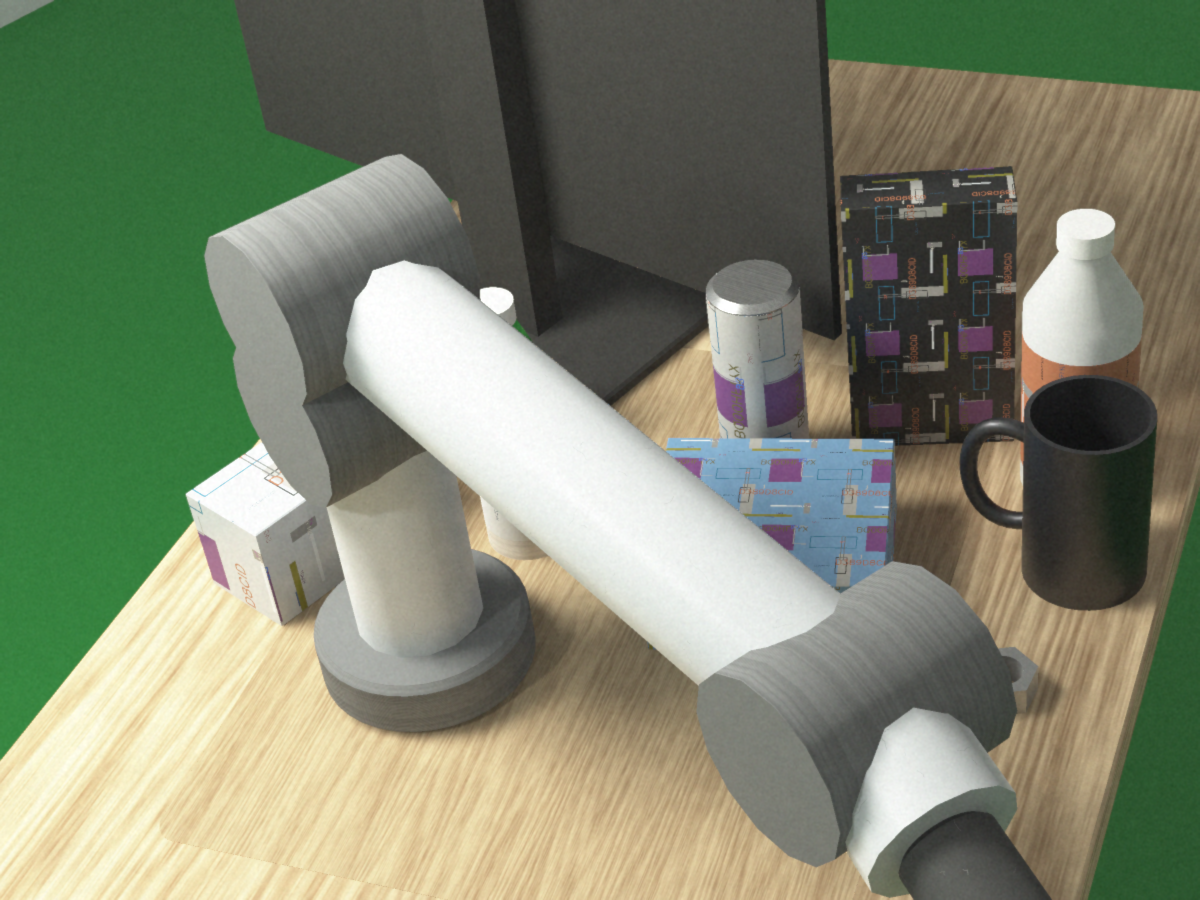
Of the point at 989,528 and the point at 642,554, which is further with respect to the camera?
the point at 989,528

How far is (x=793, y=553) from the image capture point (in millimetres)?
1099

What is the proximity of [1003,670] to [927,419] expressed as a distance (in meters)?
0.40

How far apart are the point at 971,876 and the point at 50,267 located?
2.25 meters

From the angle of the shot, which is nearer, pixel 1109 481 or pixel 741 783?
pixel 741 783

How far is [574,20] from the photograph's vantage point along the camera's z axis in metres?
1.20

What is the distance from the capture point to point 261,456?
118.9 cm

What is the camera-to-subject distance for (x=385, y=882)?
102.0 cm

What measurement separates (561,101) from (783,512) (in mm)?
303

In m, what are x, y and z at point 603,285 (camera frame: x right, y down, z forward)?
(0.002, -0.112, 1.395)

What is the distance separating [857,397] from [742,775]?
0.40 m

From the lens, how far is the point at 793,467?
1155 mm

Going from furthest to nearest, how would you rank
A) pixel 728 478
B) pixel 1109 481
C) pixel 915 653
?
pixel 728 478
pixel 1109 481
pixel 915 653

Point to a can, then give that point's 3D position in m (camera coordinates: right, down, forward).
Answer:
[758,351], at (0.089, -0.056, 1.155)

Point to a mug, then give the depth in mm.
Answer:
(1077, 490), 1062 mm

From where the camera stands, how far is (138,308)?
2.70 m

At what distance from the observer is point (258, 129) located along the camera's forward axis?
3.05 meters

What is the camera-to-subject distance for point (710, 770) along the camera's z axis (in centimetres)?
105.3

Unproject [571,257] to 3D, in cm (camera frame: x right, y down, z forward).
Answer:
(-2.0, -13.4, 142.7)
